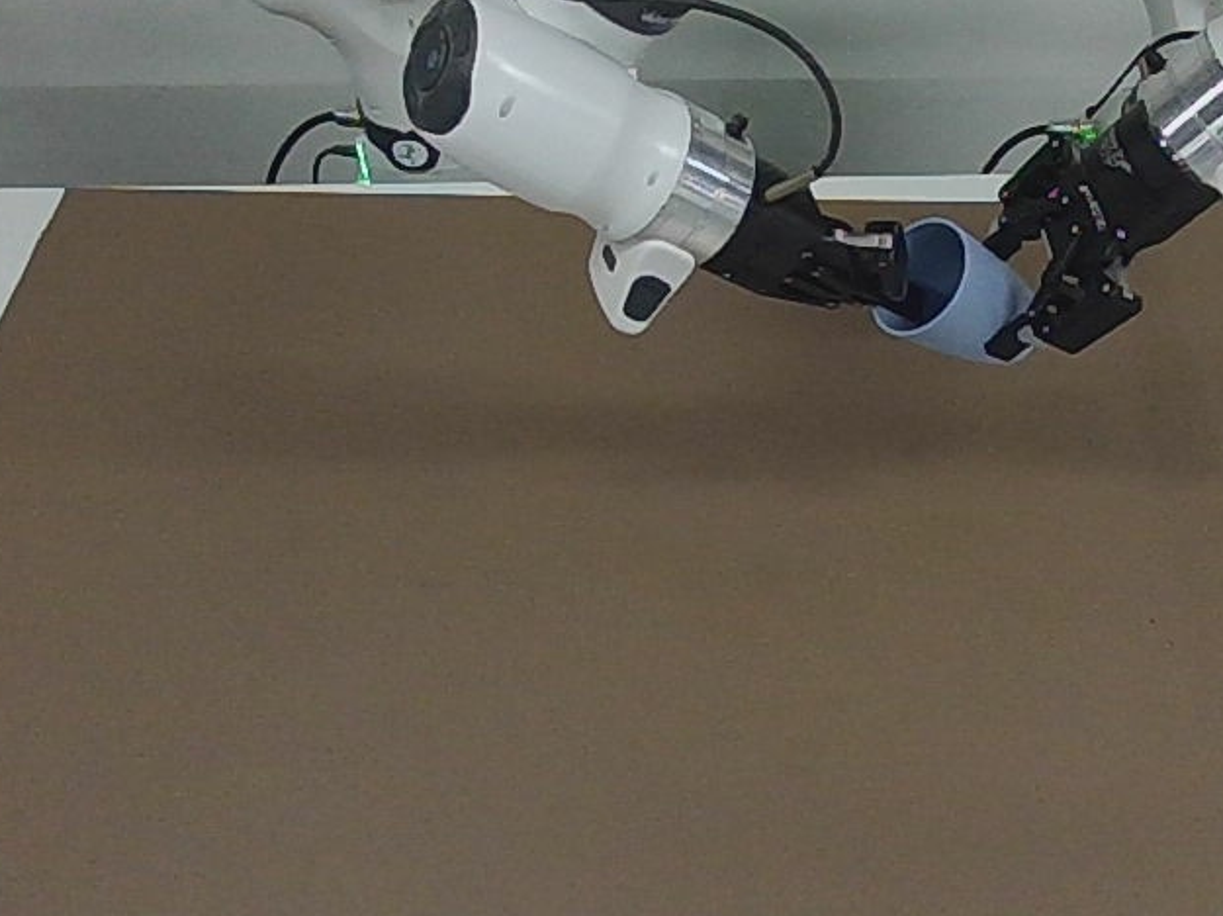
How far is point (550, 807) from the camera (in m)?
0.873
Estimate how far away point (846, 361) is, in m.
1.119
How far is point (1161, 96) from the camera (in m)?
0.666
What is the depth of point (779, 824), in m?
0.871
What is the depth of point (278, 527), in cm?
100.5
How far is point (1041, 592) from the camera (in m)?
0.984
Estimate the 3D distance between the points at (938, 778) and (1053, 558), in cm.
21.6
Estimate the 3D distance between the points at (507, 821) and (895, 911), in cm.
28.3
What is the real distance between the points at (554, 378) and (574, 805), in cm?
39.6
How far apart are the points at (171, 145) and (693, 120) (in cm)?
163.7
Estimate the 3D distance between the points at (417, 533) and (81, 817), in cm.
31.0
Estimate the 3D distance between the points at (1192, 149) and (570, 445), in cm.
59.9
